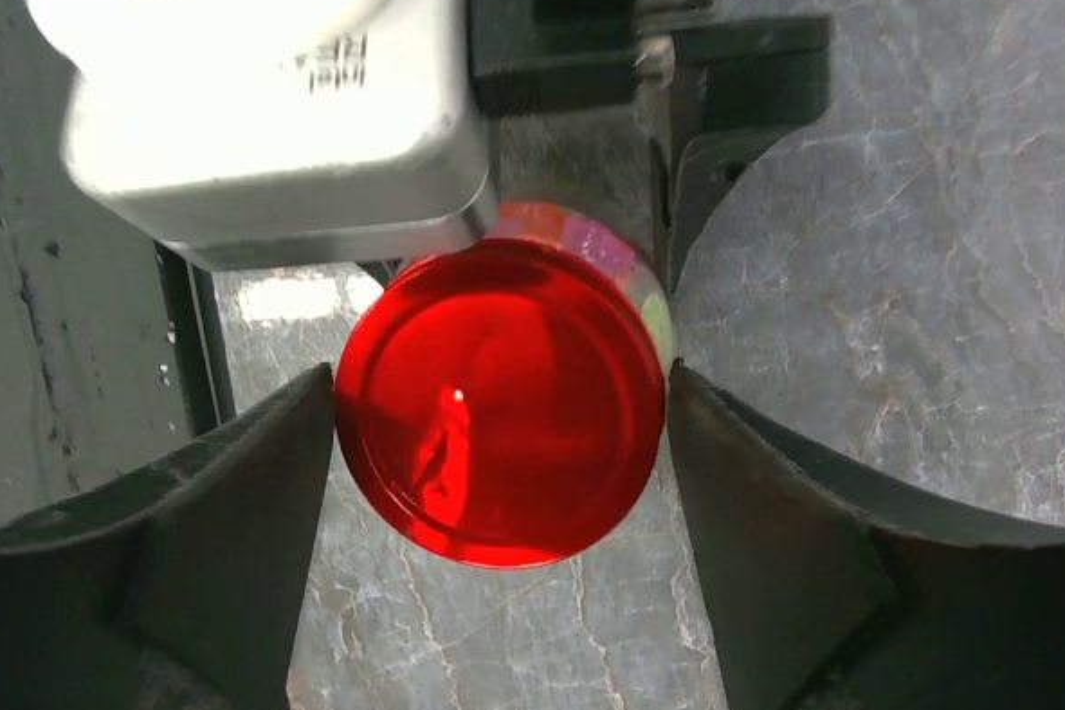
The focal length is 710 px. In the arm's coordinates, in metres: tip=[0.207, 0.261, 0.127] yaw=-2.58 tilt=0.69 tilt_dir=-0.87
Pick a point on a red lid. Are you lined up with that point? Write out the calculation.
Red lid: at (503, 390)
Going straight down, the gripper lands at: (501, 390)
Offset right in the picture ~ 0.002 m
Offset up in the picture ~ 0.006 m
Picture right, in the arm's axes = (cos(yaw), sin(yaw)) = (cos(-2.58), sin(-2.58)) = (-0.846, -0.533)
Picture up, in the arm's axes = (-sin(yaw), cos(yaw)) = (0.533, -0.846)
Move = offset right * picture right + offset up * picture up = 0.002 * (-0.846, -0.533) + 0.006 * (0.533, -0.846) = (0.002, -0.006) m
New position = tip + move = (0.207, 0.261) + (0.002, -0.006) = (0.209, 0.255) m
Distance to move = sqrt(0.002**2 + (-0.006)**2) = 0.006 m
Lined up (within 0.02 m)? 0.006 < 0.02, so yes
